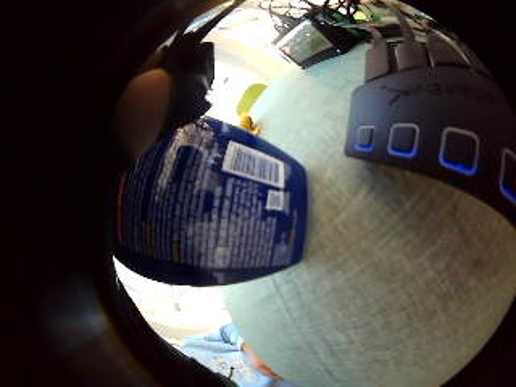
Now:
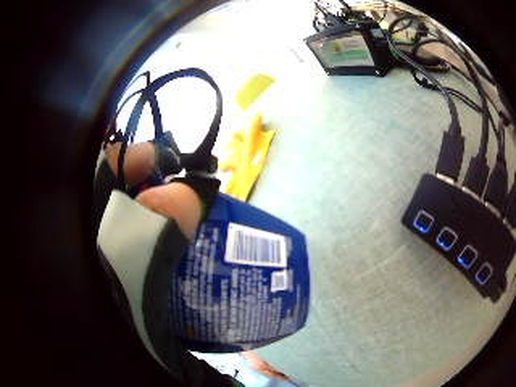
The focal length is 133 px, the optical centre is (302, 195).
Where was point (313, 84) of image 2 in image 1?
[293, 79]
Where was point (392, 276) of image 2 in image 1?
[354, 235]
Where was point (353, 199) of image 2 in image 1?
[308, 155]
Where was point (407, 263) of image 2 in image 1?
[373, 214]
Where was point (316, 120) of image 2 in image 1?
[289, 105]
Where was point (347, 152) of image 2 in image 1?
[306, 119]
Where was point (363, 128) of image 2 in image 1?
[321, 96]
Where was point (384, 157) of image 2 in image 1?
[336, 110]
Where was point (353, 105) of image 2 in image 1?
[316, 82]
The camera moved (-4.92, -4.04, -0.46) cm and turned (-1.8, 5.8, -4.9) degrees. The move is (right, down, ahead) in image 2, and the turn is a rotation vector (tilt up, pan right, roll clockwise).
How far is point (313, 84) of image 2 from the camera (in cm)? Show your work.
Same point in image 1: (293, 79)
Lens distortion: too large to triangulate
Depth ~ 24.0 cm
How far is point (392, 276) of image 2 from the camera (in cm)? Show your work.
Same point in image 1: (354, 235)
Lens distortion: too large to triangulate
Depth ~ 7.2 cm
